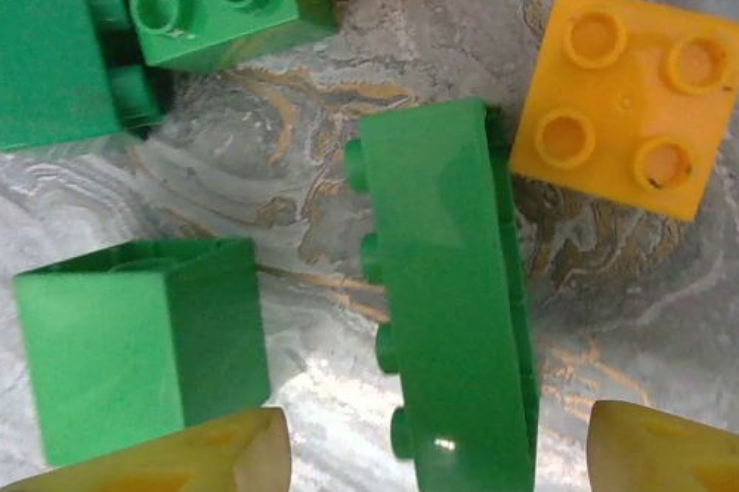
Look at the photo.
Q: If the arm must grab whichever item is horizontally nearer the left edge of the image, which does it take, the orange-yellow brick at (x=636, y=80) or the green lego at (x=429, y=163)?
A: the green lego
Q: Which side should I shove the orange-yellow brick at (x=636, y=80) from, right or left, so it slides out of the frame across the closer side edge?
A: left
